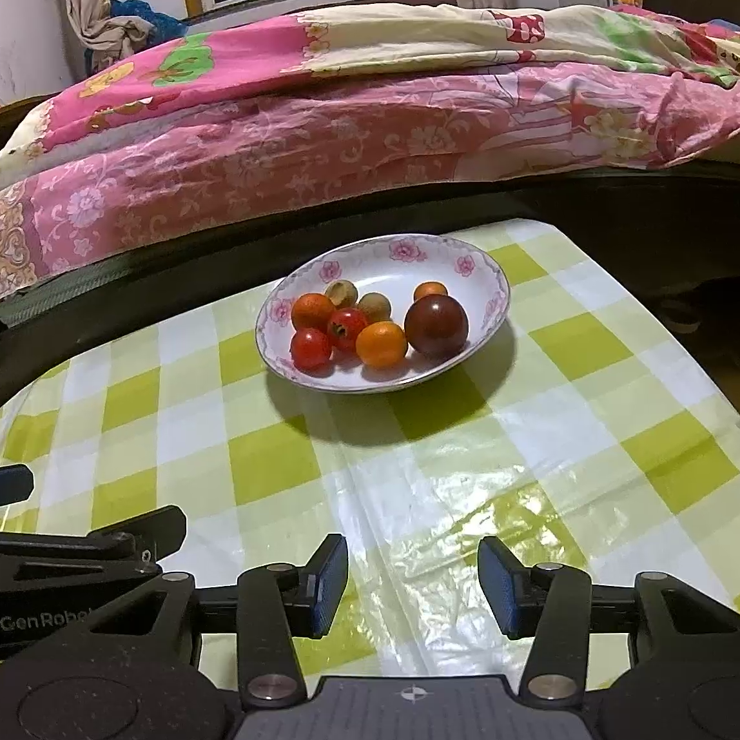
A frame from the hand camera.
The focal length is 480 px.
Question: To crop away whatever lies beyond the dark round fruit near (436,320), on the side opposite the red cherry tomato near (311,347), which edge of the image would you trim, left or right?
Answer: right

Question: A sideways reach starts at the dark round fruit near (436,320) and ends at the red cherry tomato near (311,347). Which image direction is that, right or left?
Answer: left

